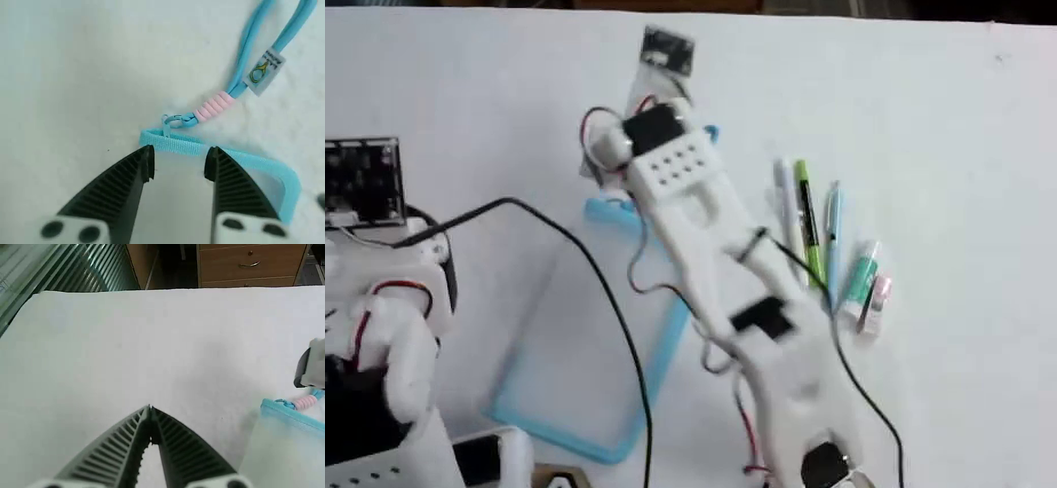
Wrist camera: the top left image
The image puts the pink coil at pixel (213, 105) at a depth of 191 millimetres.
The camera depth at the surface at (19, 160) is 256 millimetres.
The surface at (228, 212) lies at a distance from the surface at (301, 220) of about 136 millimetres.
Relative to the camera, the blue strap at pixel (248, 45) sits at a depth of 178 millimetres.
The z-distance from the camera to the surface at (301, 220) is 180 millimetres.
